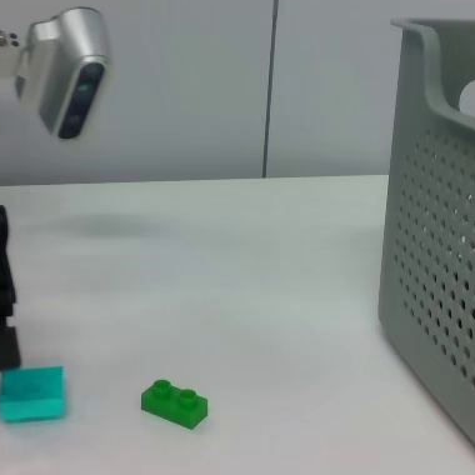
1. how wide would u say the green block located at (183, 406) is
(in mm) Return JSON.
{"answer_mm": 16}
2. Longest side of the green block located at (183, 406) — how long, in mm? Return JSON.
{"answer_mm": 36}
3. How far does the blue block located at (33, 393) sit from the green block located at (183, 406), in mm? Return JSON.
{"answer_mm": 78}
